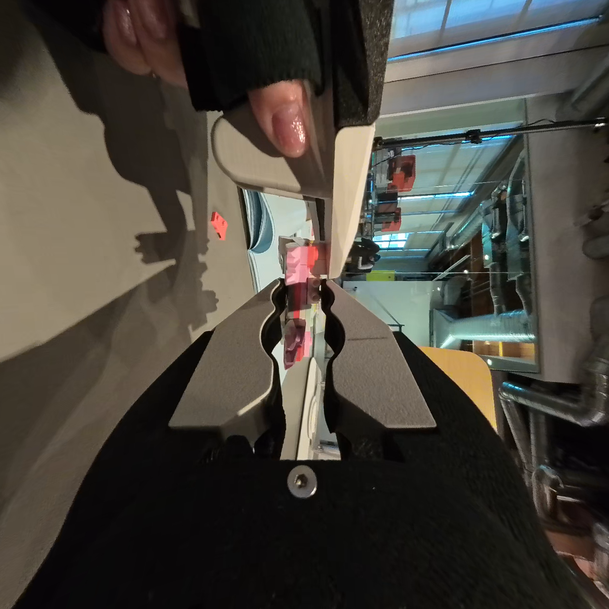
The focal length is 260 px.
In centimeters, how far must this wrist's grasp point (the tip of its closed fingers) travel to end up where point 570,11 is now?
415.9

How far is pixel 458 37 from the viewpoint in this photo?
2554mm

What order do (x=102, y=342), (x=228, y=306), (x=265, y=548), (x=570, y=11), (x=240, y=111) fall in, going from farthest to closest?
1. (x=570, y=11)
2. (x=228, y=306)
3. (x=102, y=342)
4. (x=240, y=111)
5. (x=265, y=548)

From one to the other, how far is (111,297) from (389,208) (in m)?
5.150

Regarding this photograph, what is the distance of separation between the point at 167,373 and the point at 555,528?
3.654 m

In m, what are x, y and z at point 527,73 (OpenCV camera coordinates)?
(2.264, -2.342, 2.593)

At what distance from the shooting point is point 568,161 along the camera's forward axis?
8.350 feet

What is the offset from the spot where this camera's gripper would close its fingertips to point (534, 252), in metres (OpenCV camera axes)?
(2.280, -0.501, 2.382)

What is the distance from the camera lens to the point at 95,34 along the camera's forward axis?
96 millimetres

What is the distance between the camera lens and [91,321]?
111mm

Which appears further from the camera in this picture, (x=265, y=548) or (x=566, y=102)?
(x=566, y=102)

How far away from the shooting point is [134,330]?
0.131 meters

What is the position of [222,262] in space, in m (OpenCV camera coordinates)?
(-0.067, -0.034, 0.206)

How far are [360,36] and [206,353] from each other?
10.8 cm

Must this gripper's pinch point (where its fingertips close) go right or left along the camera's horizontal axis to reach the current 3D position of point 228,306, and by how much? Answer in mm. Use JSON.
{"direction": "left", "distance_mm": 65}

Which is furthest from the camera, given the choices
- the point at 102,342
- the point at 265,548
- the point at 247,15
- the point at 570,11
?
the point at 570,11

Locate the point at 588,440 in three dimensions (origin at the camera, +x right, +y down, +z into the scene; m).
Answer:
(2.958, 1.414, 2.664)

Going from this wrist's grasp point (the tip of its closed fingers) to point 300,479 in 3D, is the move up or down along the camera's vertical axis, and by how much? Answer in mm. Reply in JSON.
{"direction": "down", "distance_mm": 49}

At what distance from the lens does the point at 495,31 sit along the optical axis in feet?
8.160

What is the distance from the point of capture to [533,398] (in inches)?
104.03

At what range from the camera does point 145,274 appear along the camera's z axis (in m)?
0.137

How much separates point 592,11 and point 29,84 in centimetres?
430.6

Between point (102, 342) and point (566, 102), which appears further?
point (566, 102)

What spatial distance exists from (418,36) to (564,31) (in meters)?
1.308

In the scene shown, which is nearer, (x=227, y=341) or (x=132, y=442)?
(x=132, y=442)

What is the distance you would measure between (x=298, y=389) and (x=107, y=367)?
1.199 feet

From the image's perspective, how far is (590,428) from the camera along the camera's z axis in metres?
2.643
